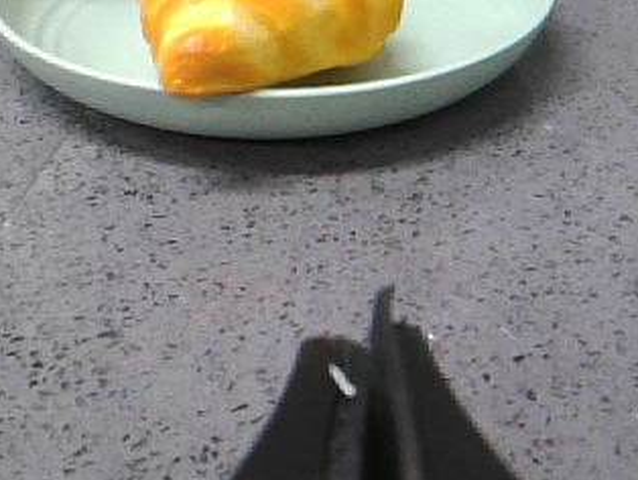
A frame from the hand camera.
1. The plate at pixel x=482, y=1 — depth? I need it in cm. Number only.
36.8
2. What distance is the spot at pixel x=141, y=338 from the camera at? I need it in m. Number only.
0.231
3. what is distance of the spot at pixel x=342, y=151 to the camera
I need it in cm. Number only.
29.8
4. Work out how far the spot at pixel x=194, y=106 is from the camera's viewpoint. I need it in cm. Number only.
27.3
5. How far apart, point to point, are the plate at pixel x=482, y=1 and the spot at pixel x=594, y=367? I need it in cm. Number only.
18.8
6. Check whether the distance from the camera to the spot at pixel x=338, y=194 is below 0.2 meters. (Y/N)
N.
